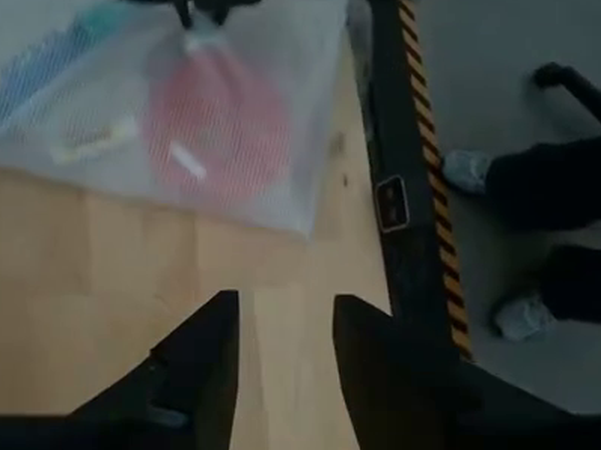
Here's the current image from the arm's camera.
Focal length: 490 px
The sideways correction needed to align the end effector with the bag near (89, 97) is 0.142 metres to the left.
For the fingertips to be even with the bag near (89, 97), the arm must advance 0.322 metres.
